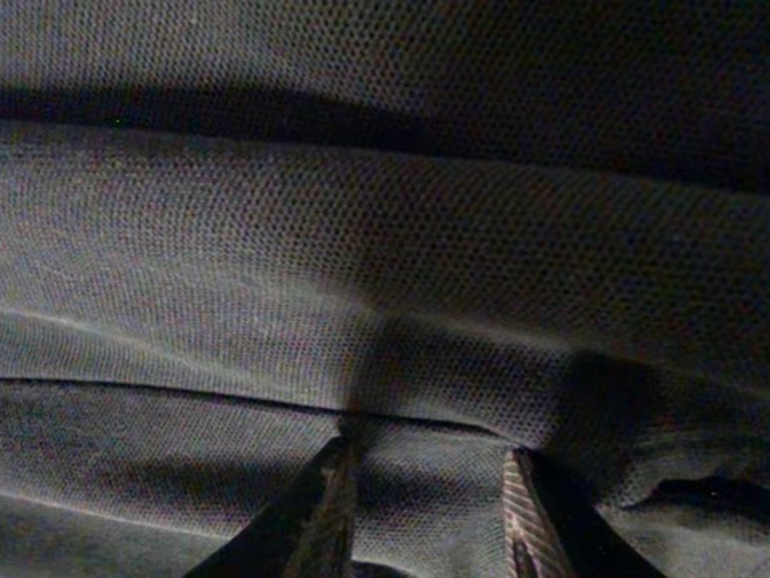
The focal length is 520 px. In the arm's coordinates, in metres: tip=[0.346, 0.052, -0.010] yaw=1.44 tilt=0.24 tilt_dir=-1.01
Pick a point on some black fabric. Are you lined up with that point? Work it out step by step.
Black fabric: pixel (551, 227)
Where the gripper would land: (431, 477)
Offset right in the image ≈ 0.014 m
Offset up in the image ≈ 0.054 m
Image right, in the arm's axes = (cos(yaw), sin(yaw)) = (cos(1.44), sin(1.44)) = (0.130, 0.991)
Image up, in the arm's axes = (-sin(yaw), cos(yaw)) = (-0.991, 0.130)
Move = offset right × image right + offset up × image up = 0.014 × (0.130, 0.991) + 0.054 × (-0.991, 0.130) = (-0.052, 0.021) m
Goal = tip + move = (0.346, 0.052) + (-0.052, 0.021) = (0.294, 0.073) m
Length of the move = √((-0.052)² + 0.021²) = 0.056 m
Lined up (within 0.02 m)? 0.056 ≥ 0.02, so no
